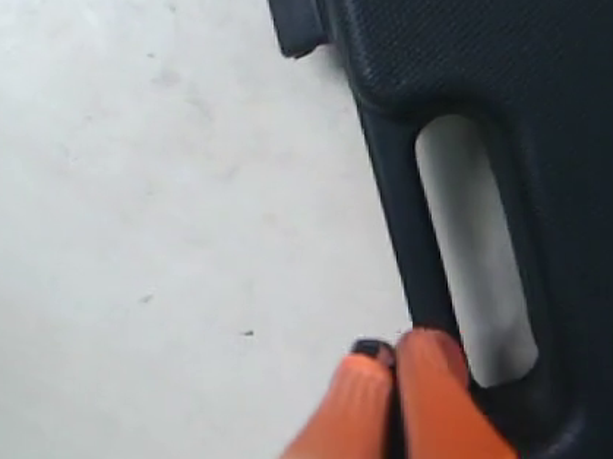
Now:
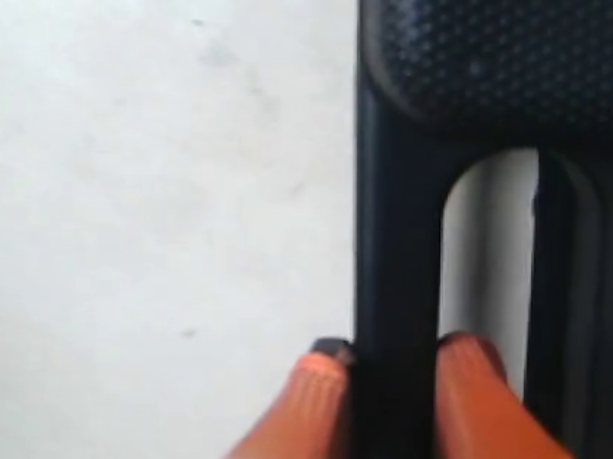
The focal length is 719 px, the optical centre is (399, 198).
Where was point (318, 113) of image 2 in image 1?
[243, 114]
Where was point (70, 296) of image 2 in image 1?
[54, 275]
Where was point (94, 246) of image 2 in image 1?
[73, 232]
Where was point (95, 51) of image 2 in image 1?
[72, 82]
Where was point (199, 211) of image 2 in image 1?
[157, 196]
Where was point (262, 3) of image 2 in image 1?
[198, 38]
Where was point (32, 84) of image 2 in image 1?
[22, 110]
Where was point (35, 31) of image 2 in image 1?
[25, 70]
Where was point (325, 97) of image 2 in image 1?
[248, 102]
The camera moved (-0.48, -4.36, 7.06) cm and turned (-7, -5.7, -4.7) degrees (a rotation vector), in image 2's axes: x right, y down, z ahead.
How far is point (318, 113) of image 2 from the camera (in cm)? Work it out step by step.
Same point in image 1: (243, 114)
Lens distortion: small
Without the rotation = (243, 114) rotated by (7, 5.7, 4.7) degrees = (325, 16)
Shift in y = 16 − 113 = -97 px
Pixels from centre = 16 − 198 = -182 px
Depth = (focal length × move down − pixels from centre × move ahead) ÷ shift = (719 × (-4.36) − (-182) × 7.06) ÷ (-97) = (-3134.84 − (-1284.92)) ÷ (-97) = -1849.92 ÷ (-97) = 19.1 cm
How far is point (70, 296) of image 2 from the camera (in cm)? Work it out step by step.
Same point in image 1: (54, 275)
Lens distortion: small
Without the rotation = (54, 275) rotated by (7, 5.7, 4.7) degrees = (138, 161)
Shift in y = 161 − 296 = -135 px
Pixels from centre = 161 − 198 = -37 px
Depth = (focal length × move down − pixels from centre × move ahead) ÷ shift = (719 × (-4.36) − (-37) × 7.06) ÷ (-135) = (-3134.84 − (-261.22)) ÷ (-135) = -2873.62 ÷ (-135) = 21.3 cm
